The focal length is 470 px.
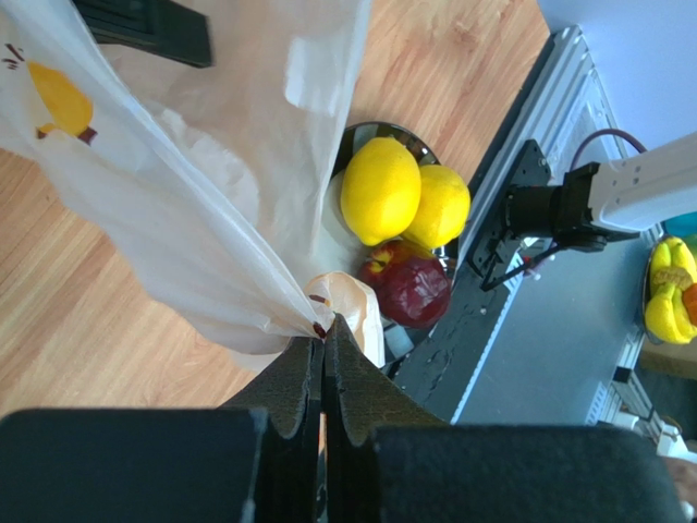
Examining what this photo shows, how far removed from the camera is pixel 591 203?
18.92 inches

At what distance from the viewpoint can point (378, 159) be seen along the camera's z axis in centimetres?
38.9

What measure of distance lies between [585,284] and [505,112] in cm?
32.9

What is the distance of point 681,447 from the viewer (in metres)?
0.966

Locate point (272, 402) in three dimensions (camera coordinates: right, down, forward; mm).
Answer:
(-13, 24, 80)

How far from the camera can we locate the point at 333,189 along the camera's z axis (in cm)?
41.0

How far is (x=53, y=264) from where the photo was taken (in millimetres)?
284

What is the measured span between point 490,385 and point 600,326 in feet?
1.054

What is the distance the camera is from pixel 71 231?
0.289 metres

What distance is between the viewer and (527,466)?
1.26 inches

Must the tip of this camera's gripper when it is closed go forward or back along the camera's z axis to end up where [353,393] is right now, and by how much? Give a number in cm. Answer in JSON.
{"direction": "back", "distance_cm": 6.3}

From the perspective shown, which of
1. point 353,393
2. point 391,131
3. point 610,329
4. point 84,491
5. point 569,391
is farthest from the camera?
point 610,329

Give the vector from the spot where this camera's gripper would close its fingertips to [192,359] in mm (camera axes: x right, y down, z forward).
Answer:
(-110, 54, 199)

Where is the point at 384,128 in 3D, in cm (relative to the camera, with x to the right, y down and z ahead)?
(3.2, -12.0, 42.7)

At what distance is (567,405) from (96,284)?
71.5cm

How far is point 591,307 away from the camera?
78.0cm

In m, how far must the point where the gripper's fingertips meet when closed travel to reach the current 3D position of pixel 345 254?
0.281

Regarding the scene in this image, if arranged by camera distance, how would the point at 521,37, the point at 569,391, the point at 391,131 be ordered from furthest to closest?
the point at 569,391 > the point at 521,37 > the point at 391,131

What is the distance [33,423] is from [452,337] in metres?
0.540

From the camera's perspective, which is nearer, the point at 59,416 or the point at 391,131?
the point at 59,416

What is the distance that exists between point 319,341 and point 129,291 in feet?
0.795

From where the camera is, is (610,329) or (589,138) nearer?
(589,138)

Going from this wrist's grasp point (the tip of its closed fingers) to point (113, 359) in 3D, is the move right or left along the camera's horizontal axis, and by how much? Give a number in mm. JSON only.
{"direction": "left", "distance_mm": 152}

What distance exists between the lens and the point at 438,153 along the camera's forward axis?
0.514 m

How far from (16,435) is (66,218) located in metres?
0.301

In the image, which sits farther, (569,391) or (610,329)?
(610,329)

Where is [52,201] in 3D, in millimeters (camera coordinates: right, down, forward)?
(-183, -37, 281)
